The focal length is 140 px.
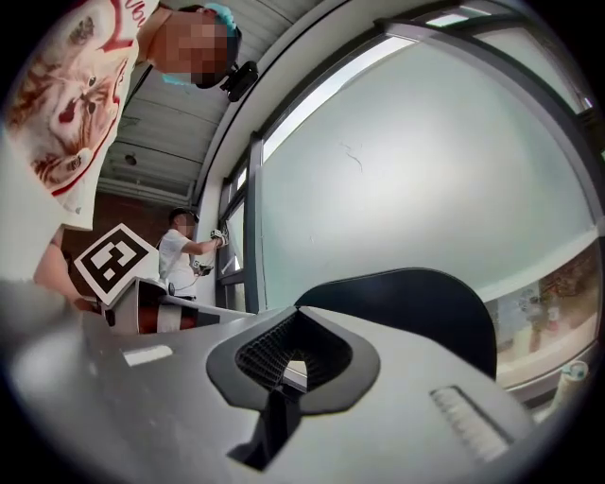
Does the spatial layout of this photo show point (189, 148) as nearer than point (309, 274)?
No

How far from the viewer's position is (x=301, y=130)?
83.7cm

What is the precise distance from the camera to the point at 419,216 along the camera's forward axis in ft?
1.17

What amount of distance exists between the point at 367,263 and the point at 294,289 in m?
0.40

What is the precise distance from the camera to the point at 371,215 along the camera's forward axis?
1.546ft

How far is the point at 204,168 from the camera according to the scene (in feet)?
5.71

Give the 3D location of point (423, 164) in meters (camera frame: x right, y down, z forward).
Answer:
(0.384, -0.235, 0.348)

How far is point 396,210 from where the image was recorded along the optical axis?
0.41 metres

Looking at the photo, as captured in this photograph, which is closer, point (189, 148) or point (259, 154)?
point (259, 154)

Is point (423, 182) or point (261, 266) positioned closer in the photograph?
point (423, 182)

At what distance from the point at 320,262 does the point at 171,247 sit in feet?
3.34

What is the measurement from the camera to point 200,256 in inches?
55.65

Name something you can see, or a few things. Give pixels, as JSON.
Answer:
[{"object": "backrest", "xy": [417, 303]}]

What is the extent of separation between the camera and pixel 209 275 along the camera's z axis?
1.42 m

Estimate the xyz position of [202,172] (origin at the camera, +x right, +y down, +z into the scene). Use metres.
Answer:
(-1.501, -0.991, 1.788)

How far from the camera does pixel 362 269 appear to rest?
472 millimetres

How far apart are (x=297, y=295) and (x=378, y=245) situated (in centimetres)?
45.1

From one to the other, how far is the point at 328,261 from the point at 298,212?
0.32 metres
